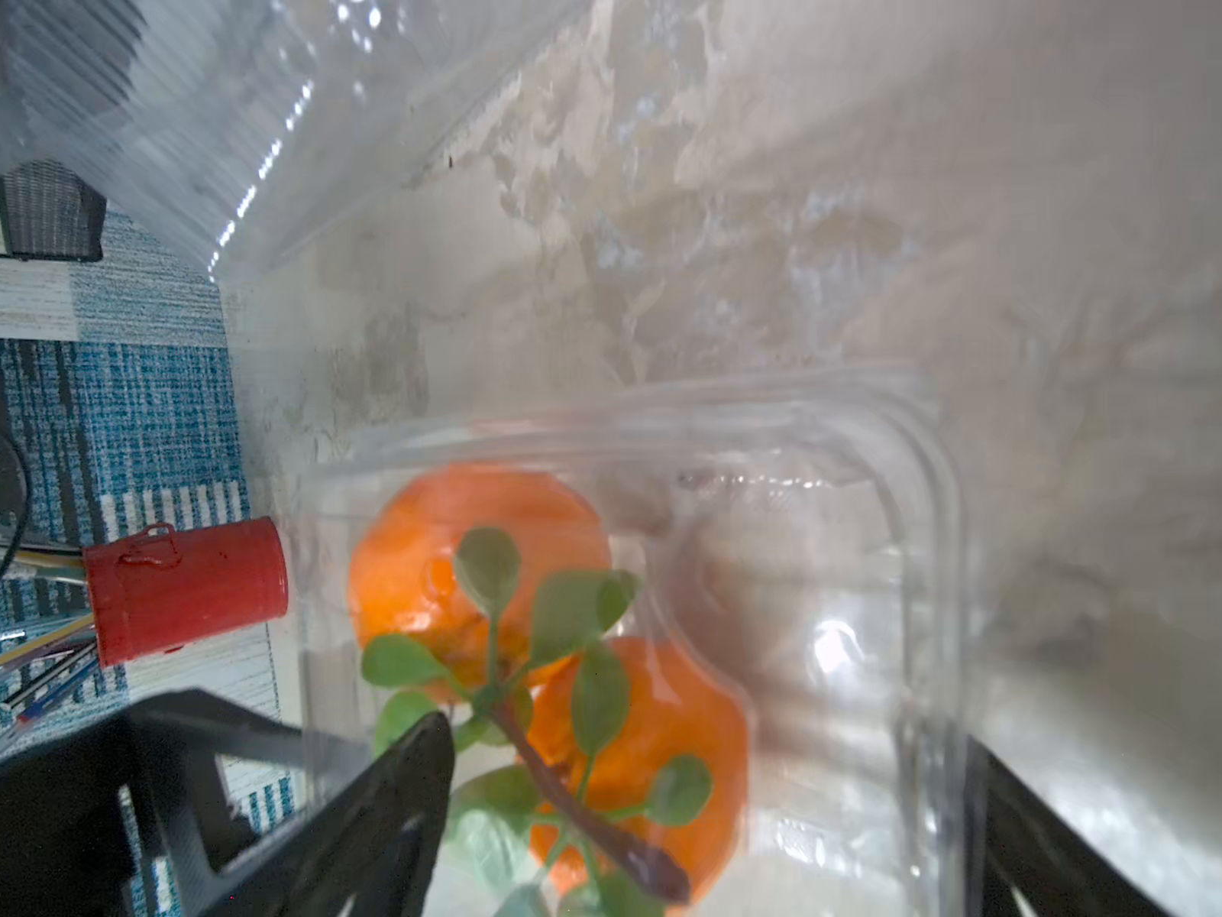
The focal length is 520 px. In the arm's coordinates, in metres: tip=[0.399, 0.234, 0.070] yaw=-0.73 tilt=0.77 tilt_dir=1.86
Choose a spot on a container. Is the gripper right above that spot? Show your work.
Container: at (772, 491)
Going straight down, the gripper lands at: (806, 654)
Error right in the image ≈ -0.011 m
Error up in the image ≈ 0.037 m
Image right, in the arm's axes = (cos(yaw), sin(yaw)) = (cos(-0.73), sin(-0.73)) = (0.745, -0.667)
Image up, in the arm's axes = (-sin(yaw), cos(yaw)) = (0.667, 0.745)
Move = error right × image right + error up × image up = -0.011 × (0.745, -0.667) + 0.037 × (0.667, 0.745) = (0.016, 0.035) m
Target = tip + move = (0.399, 0.234) + (0.016, 0.035) = (0.415, 0.269) m
Distance to move = √(0.016² + 0.035²) = 0.038 m
Lined up (within 0.02 m)? 0.038 ≥ 0.02, so no
